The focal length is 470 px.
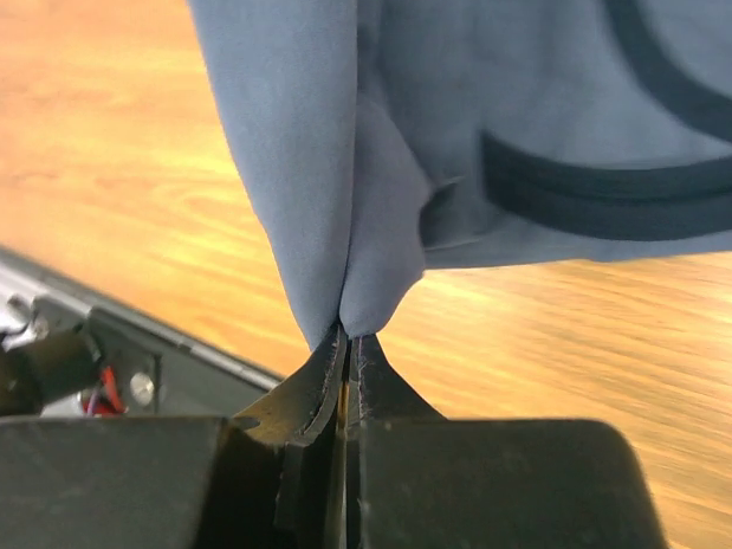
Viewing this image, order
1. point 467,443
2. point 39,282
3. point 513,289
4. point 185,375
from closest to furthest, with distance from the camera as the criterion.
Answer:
point 467,443, point 513,289, point 185,375, point 39,282

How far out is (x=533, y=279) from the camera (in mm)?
236

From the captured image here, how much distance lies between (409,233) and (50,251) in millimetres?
474

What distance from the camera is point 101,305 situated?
1.449 ft

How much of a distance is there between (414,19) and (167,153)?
0.746ft

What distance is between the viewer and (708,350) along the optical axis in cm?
20.3

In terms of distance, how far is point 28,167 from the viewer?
0.47m

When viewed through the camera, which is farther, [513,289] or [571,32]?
[513,289]

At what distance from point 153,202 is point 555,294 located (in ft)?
1.02

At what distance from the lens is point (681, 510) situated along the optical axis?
8.79 inches

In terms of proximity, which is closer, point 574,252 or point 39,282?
point 574,252

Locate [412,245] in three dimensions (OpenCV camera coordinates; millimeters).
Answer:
(15, -9, 151)

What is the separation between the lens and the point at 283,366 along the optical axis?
34.2 cm

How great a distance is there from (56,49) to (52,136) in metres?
0.08

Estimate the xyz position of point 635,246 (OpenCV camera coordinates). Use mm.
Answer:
(115, -12, 197)

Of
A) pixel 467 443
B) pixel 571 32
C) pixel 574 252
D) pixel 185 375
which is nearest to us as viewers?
pixel 467 443

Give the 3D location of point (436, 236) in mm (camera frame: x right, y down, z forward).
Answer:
(34, -19, 227)

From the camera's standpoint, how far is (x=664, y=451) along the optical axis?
22.1 cm

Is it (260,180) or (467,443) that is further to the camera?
(260,180)

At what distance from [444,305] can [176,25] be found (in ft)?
0.87

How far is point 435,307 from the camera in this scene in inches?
10.54

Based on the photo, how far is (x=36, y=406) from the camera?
0.38 m

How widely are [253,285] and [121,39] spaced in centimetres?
21.7
